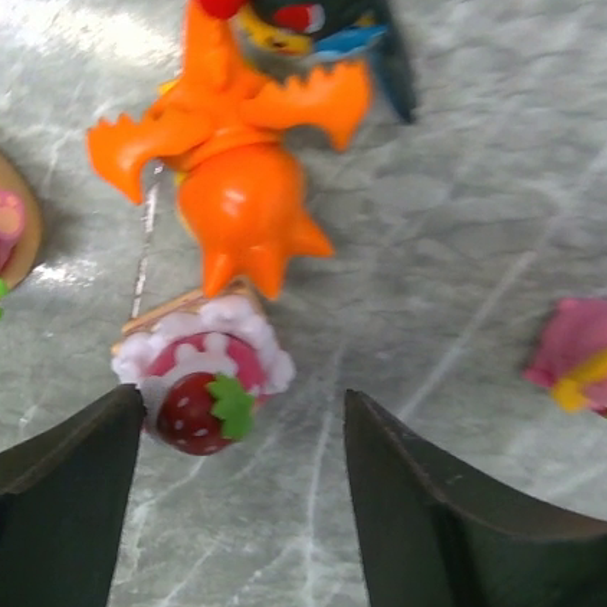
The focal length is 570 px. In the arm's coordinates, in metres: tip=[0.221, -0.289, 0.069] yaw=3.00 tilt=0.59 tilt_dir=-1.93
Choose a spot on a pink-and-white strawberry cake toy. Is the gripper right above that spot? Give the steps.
Pink-and-white strawberry cake toy: pixel (204, 374)
Going straight down, the gripper lands at: (241, 399)
Error right in the image ≈ -0.009 m
Error up in the image ≈ 0.009 m
Image right, in the arm's axes = (cos(yaw), sin(yaw)) = (cos(3.00), sin(3.00)) = (-0.990, 0.141)
Image up, in the arm's axes = (-sin(yaw), cos(yaw)) = (-0.141, -0.990)
Move = error right × image right + error up × image up = -0.009 × (-0.990, 0.141) + 0.009 × (-0.141, -0.990) = (0.008, -0.010) m
New position = tip + move = (0.221, -0.289) + (0.008, -0.010) = (0.229, -0.299) m
Length of the move = √(0.008² + (-0.010)²) = 0.013 m
Lined up (within 0.02 m)? 0.013 < 0.02, so yes
